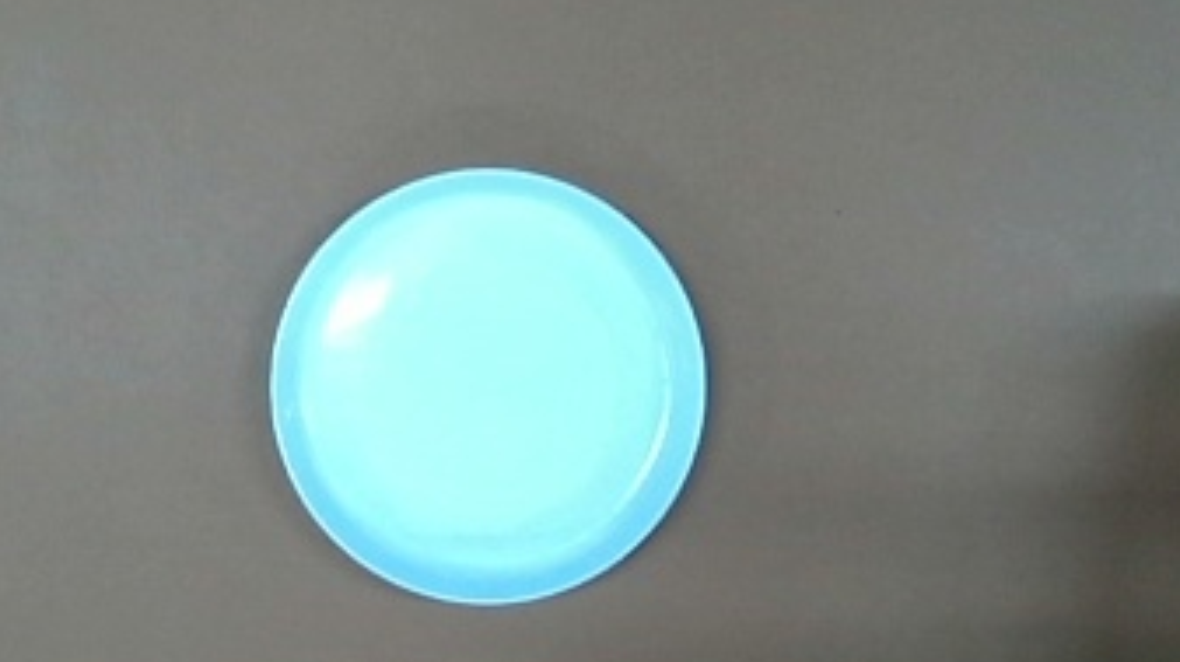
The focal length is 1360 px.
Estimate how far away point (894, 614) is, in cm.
60.7
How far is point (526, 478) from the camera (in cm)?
59.6
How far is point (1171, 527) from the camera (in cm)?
60.6
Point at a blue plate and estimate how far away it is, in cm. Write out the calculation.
Position in the image: (488, 387)
Edges: (488, 169), (488, 604)
Size in the image = 604 - 169 = 435 px
Real size ≈ 18.7 cm
Distance = focal length × real size / size in the image = 1360 × 18.7 / 435 = 58.5 cm
